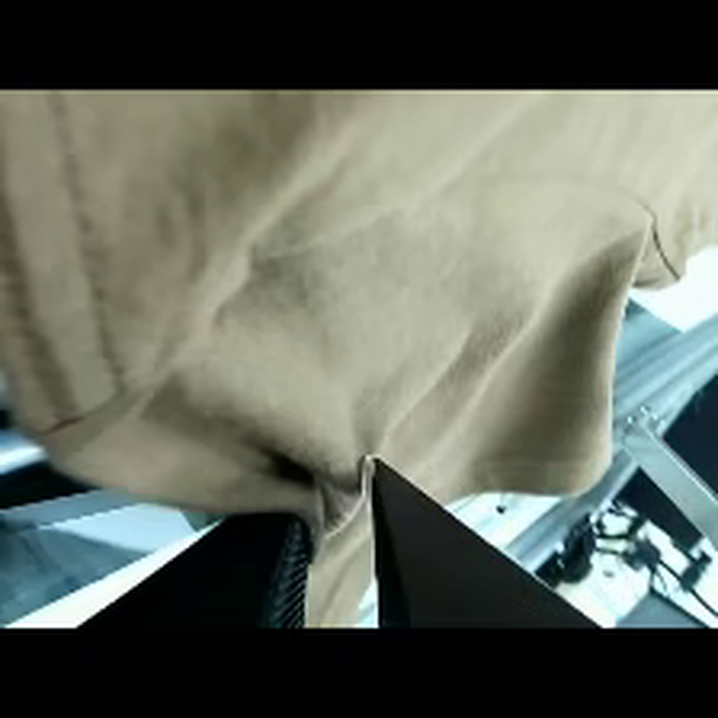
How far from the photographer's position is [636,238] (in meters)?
0.238

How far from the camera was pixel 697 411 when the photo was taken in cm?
56.0

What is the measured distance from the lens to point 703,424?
0.561 m

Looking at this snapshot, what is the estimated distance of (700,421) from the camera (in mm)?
562
